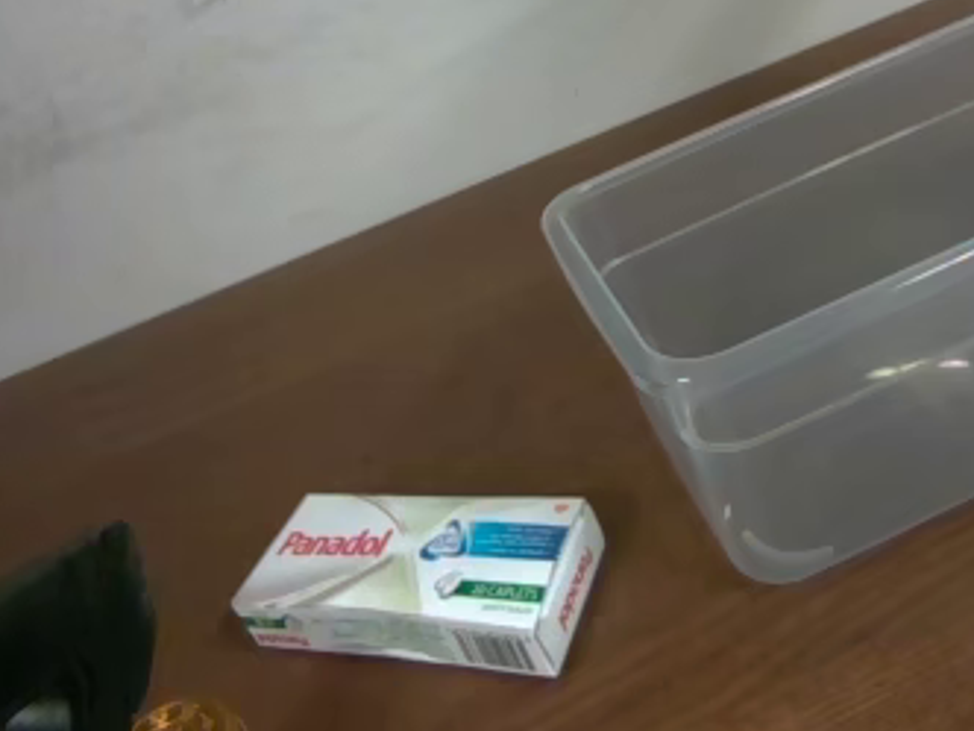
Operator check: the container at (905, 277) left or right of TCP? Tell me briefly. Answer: My answer: right.
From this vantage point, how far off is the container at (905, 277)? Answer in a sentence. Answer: It's about 258 mm away.
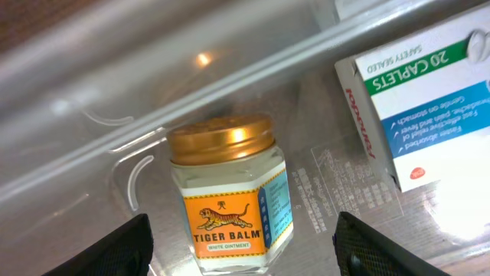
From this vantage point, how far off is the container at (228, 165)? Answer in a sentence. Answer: It's about 88 mm away.
